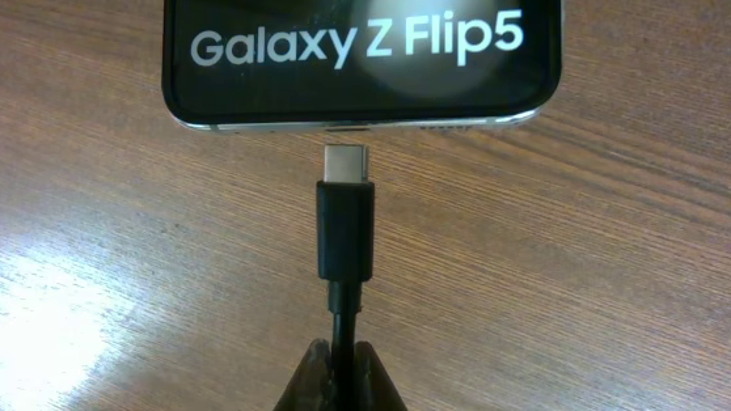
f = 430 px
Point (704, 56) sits 10.0 in from the camera.
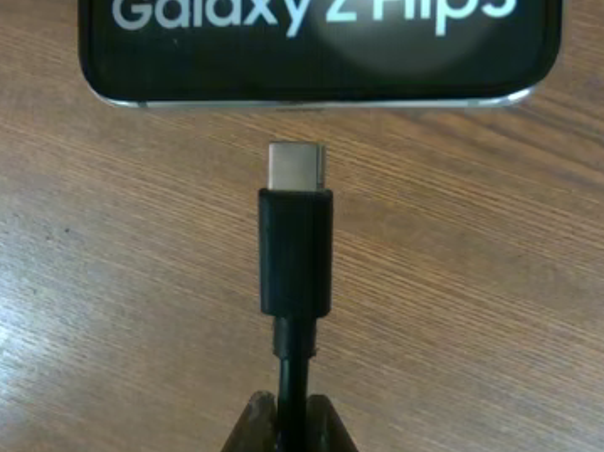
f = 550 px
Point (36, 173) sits 11.7 in from the camera.
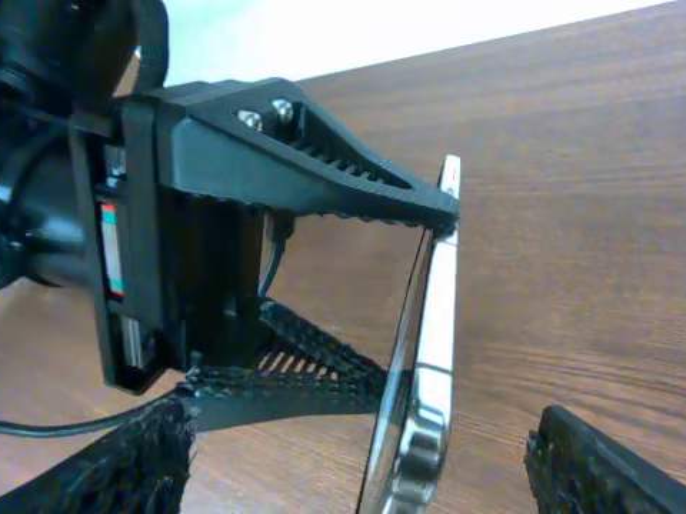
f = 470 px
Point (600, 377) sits 10.1 in from the camera.
